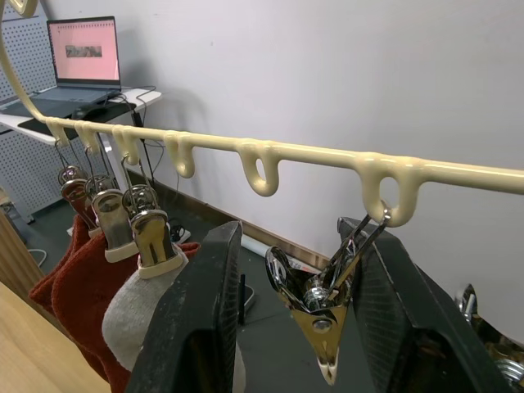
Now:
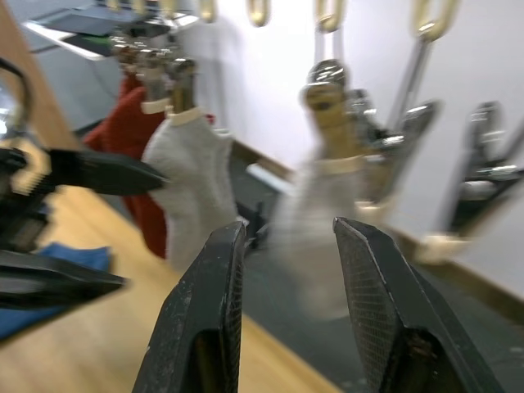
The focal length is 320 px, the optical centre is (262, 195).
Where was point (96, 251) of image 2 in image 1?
out of view
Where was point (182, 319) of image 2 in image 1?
on the gripper
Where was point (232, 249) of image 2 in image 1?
on the gripper
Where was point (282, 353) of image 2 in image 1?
out of view
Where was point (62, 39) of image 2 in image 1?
[20, 124]
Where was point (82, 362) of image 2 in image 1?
out of view
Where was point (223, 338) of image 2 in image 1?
on the gripper
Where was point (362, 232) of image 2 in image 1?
on the gripper
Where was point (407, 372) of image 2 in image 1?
on the gripper
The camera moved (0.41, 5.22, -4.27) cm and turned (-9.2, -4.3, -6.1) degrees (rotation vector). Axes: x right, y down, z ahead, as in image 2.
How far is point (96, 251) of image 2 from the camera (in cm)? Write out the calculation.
In image 1: out of view, so can't triangulate
Depth ≈ 33.4 cm
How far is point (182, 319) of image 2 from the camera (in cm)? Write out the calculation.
In image 1: it moves with the camera, so can't triangulate
Depth ≈ 6.1 cm
